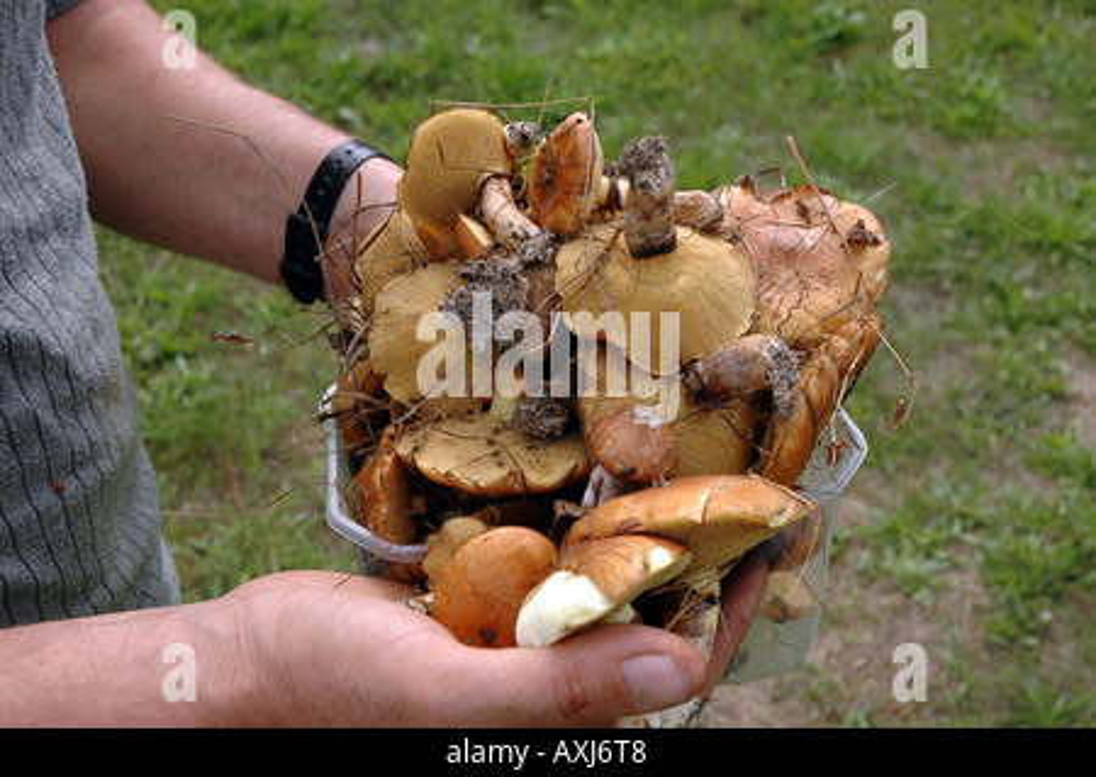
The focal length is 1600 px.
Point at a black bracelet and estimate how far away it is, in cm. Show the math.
Location: (317, 220)
Opposite edges: (291, 293), (351, 140)
Size in the image = sqrt((351 - 291)**2 + (293 - 140)**2) = 164 px
Physical size ~ 7.2 cm
Depth = focal length * physical size / size in the image = 1600 * 7.2 / 164 = 70.2 cm
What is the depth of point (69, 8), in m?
0.676
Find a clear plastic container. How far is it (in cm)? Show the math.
Location: (763, 632)
Opposite edges: (330, 510), (826, 563)
Size in the image = sqrt((826 - 330)**2 + (563 - 510)**2) = 499 px
Physical size ~ 19.3 cm
Depth = focal length * physical size / size in the image = 1600 * 19.3 / 499 = 61.9 cm
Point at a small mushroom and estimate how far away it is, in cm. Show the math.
Location: (700, 517)
Opposite edges: (568, 529), (814, 510)
Size in the image = sqrt((814 - 568)**2 + (529 - 510)**2) = 247 px
Physical size ~ 7.7 cm
Depth = focal length * physical size / size in the image = 1600 * 7.7 / 247 = 49.9 cm
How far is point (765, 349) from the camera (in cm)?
53.3
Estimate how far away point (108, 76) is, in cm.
69.0
